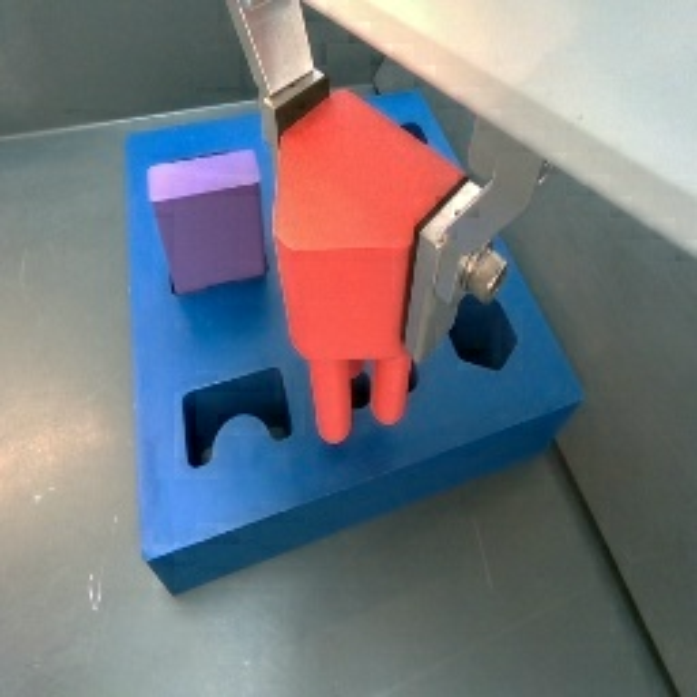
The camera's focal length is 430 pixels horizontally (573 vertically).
### Quick check: is the purple cube @ (208,208) narrow enough for fingers that open to 0.02 meters? Yes or no?
no

### To end up at the blue board @ (496,393), should the purple cube @ (208,208) be nudged left or right?
right

### Up or down in the image: which way must the blue board @ (496,393) move to reach the purple cube @ (208,208)?
up

